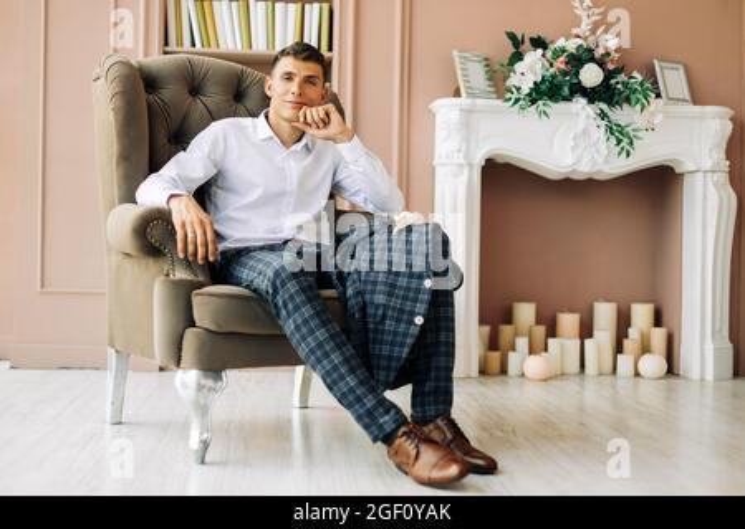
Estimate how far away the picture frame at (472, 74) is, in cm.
353.1
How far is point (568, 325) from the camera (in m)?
3.703
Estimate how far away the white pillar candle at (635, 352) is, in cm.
368.0
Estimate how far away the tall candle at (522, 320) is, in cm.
370.7
